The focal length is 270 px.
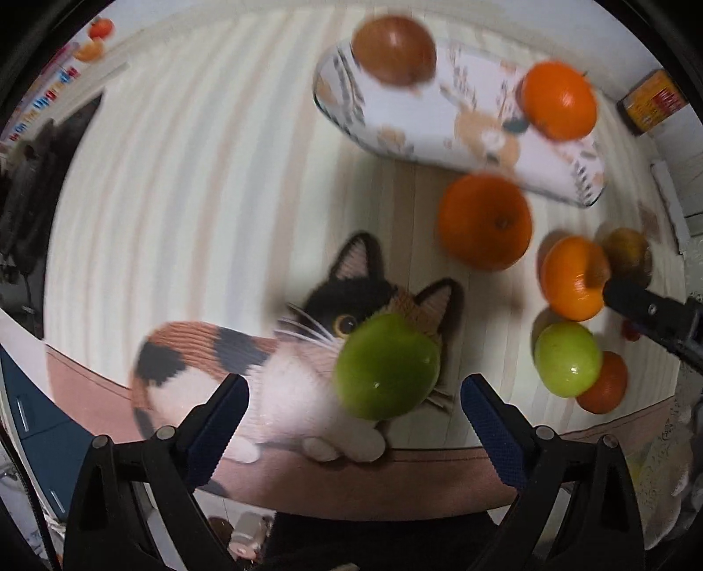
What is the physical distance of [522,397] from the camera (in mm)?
172

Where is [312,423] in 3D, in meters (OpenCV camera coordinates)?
(-0.029, 0.087, 0.172)

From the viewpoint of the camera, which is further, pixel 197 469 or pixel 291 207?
pixel 291 207

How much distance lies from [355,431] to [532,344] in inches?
5.84

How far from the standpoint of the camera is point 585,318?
141 millimetres

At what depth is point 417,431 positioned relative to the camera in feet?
0.56

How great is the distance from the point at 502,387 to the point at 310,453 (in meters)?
0.15

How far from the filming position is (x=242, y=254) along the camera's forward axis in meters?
0.18

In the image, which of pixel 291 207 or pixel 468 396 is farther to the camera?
pixel 291 207

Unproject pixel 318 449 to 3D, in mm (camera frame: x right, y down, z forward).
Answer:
(-25, 109, 172)

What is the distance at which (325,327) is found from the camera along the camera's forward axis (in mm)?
175

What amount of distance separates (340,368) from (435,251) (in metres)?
0.10

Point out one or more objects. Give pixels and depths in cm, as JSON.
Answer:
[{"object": "green apple", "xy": [387, 366], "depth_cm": 12.6}]

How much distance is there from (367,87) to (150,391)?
1.029ft

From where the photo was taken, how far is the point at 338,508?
0.558ft

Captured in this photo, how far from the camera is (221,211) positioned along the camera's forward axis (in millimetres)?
177

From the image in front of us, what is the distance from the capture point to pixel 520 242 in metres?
0.13

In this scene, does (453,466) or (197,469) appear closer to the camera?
(197,469)
